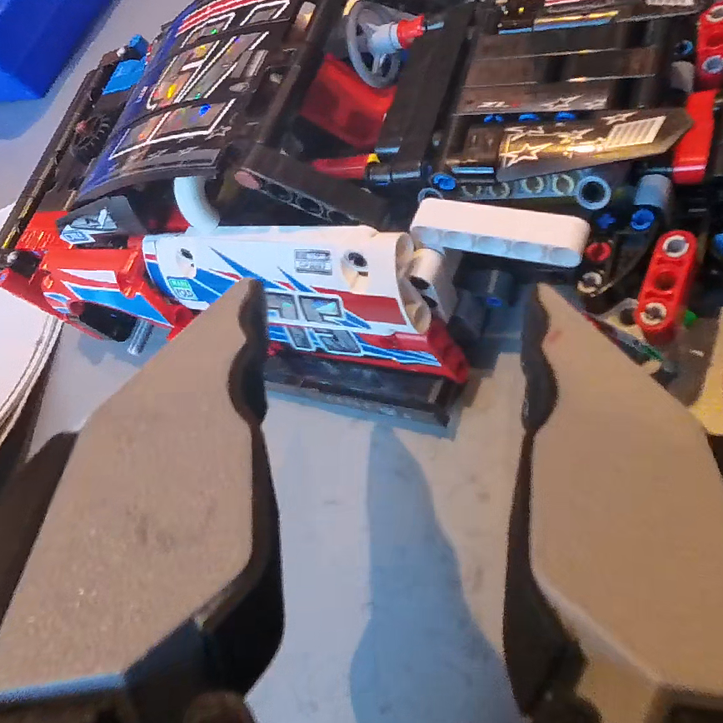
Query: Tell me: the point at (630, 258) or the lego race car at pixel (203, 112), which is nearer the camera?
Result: point at (630, 258)
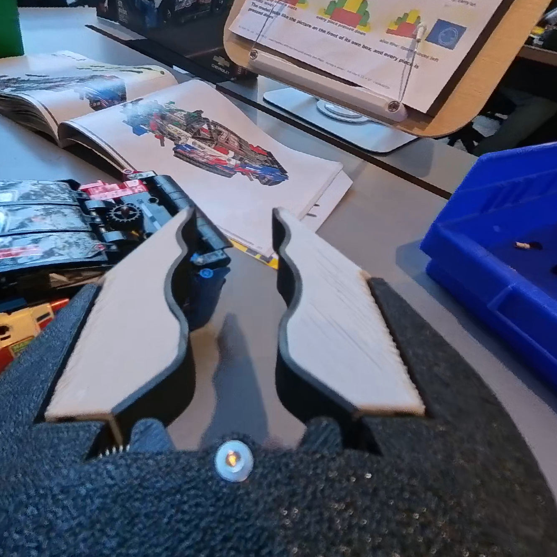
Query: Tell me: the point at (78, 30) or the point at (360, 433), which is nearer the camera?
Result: point at (360, 433)
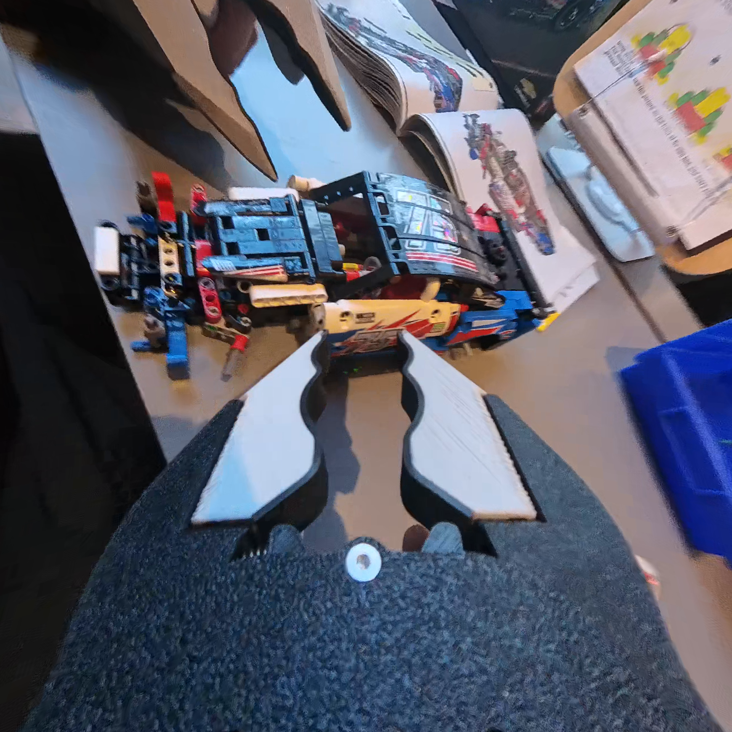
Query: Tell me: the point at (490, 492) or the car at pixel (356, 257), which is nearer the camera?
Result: point at (490, 492)
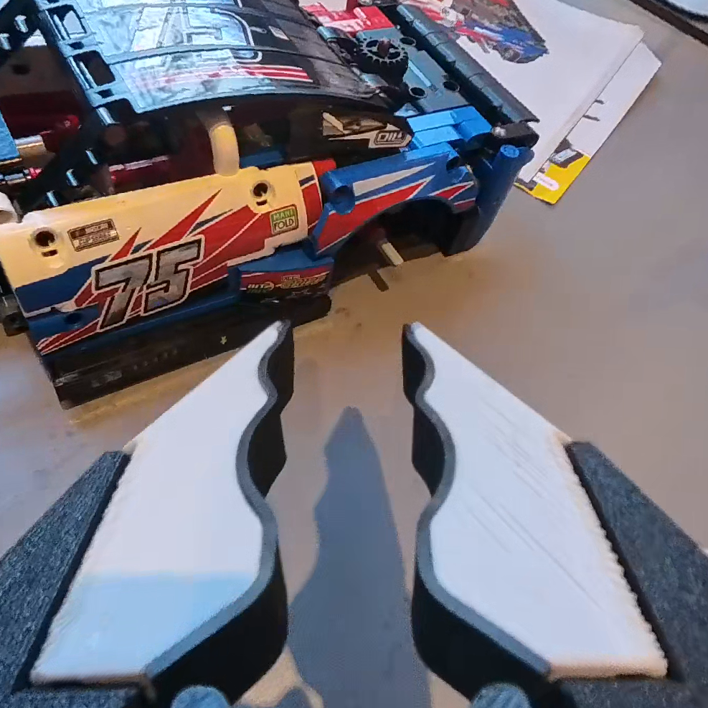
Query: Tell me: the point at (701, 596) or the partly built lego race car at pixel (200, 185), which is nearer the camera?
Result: point at (701, 596)
